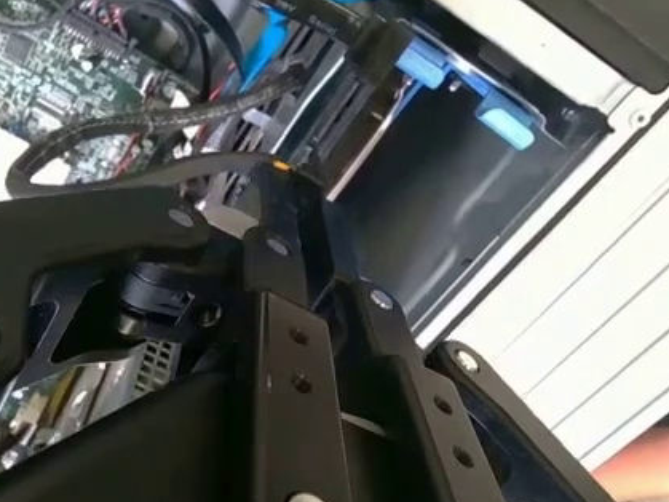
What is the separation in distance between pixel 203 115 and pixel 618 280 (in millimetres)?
299

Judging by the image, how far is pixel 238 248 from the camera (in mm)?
118

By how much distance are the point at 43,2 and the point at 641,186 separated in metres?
0.323

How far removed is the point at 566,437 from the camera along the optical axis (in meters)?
0.466

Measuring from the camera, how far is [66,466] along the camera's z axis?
0.211 ft

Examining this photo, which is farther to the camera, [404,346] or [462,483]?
[404,346]

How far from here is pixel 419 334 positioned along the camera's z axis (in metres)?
0.205

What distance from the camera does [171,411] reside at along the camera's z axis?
7.9 cm

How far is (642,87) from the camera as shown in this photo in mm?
163

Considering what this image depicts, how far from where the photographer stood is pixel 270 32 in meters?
0.210

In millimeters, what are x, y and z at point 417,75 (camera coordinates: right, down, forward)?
(21, -46, 167)

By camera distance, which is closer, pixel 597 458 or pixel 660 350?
pixel 660 350

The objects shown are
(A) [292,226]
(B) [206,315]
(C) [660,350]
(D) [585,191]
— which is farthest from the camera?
(C) [660,350]

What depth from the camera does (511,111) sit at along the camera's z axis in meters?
0.175

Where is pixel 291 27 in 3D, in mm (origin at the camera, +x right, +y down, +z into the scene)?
(-14, -73, 204)

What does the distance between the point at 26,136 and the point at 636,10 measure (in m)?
0.277

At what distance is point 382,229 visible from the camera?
0.883ft

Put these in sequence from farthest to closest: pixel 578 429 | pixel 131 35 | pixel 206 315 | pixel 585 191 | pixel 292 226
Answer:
1. pixel 578 429
2. pixel 131 35
3. pixel 585 191
4. pixel 292 226
5. pixel 206 315

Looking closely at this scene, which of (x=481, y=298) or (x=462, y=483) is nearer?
(x=462, y=483)

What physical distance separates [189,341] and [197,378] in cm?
2.4

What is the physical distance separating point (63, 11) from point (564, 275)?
31.1 cm

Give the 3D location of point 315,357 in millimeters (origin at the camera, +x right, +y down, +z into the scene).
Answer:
(-3, 15, 92)
